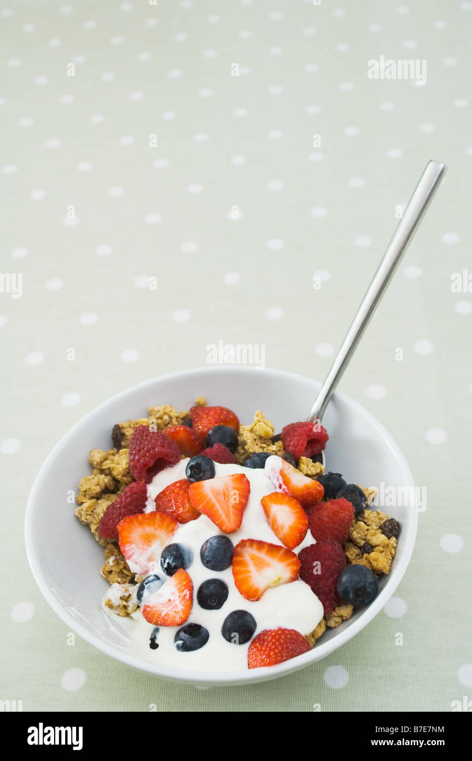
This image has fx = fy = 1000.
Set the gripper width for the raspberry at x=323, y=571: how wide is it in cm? 1.8
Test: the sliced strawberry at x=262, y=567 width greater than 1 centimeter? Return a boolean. True
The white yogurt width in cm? 8.0
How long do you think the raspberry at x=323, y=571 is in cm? 2.9
